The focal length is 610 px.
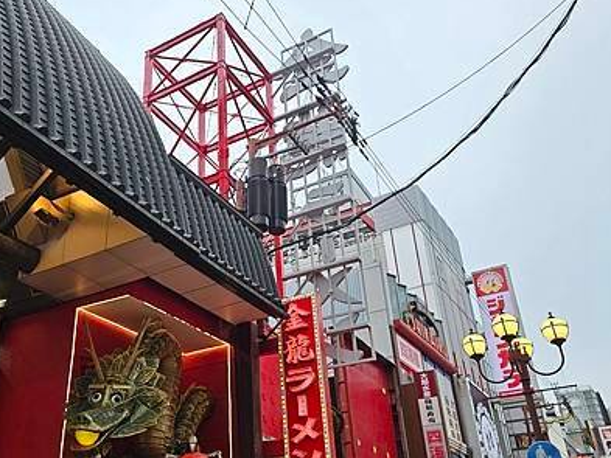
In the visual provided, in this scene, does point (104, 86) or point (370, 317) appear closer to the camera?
point (104, 86)

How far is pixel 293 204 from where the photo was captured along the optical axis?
1900 centimetres

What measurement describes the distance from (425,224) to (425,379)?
19425mm

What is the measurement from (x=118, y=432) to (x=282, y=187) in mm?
7811

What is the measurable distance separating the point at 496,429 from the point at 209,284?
2902 centimetres

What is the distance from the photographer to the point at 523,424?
127 ft

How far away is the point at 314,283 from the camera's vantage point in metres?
16.8

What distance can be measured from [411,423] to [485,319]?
18985 millimetres

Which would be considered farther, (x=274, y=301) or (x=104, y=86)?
(x=274, y=301)

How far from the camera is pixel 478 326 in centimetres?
4835

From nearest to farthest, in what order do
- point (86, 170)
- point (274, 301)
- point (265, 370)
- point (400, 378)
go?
point (86, 170) < point (274, 301) < point (265, 370) < point (400, 378)

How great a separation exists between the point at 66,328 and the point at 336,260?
7.58m

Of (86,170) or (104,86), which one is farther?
(104,86)

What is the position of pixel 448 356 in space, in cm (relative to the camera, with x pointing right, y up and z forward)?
(768, -692, 3342)

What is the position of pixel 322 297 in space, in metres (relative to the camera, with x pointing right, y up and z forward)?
(0.45, -1.86, 16.48)

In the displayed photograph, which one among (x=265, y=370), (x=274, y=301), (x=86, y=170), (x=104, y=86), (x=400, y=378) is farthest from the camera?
(x=400, y=378)

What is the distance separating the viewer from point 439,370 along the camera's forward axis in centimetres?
3078

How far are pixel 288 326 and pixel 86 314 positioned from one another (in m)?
4.93

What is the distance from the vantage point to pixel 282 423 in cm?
1429

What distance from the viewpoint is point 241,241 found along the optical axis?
44.7ft

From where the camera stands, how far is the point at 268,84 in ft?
67.6

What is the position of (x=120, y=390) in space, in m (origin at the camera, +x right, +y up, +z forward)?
(-3.46, -3.02, 10.92)

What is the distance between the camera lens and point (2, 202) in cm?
1186
